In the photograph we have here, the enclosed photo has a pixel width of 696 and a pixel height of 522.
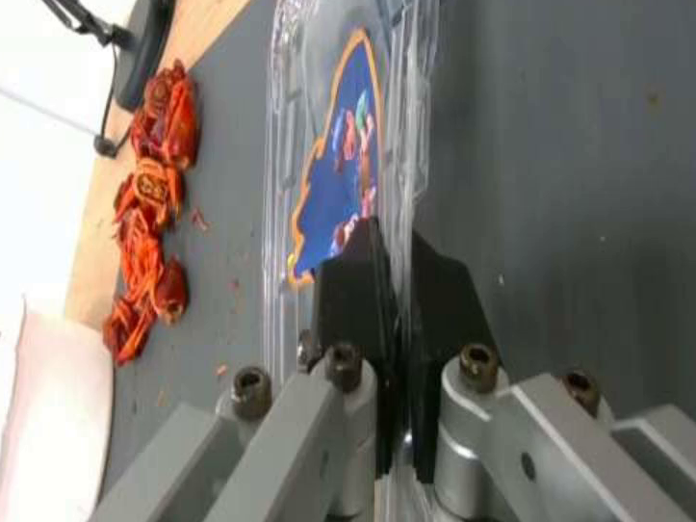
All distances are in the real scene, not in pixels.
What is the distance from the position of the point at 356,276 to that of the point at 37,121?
119.2 centimetres

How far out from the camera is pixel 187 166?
41.0 centimetres

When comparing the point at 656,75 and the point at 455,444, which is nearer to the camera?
the point at 455,444

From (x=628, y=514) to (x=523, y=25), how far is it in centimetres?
14.8

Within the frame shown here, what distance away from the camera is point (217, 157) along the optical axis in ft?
1.235

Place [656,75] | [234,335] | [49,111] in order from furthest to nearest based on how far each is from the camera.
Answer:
[49,111] → [234,335] → [656,75]

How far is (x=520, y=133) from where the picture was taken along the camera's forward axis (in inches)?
6.55

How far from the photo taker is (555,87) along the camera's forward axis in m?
0.159

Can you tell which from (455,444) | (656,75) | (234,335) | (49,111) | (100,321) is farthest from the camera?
(49,111)

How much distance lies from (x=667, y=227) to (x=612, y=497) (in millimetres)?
88

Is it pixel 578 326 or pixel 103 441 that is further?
pixel 103 441

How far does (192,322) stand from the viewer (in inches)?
13.87

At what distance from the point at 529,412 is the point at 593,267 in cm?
7.8

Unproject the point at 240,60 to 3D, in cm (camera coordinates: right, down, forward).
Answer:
(-9.0, -12.4, 37.9)

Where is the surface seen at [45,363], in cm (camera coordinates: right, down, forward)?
(-27.4, 7.0, 42.0)

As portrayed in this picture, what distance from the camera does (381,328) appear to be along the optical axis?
103 mm

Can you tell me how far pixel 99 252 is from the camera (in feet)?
2.057

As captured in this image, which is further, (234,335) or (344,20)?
(234,335)

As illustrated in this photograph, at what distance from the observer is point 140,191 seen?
1.440 feet

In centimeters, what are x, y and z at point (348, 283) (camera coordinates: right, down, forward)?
(0.0, 0.4, 11.4)

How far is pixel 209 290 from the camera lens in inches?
13.32

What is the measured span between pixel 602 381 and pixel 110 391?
17.80 inches

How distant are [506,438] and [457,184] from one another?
0.112 metres
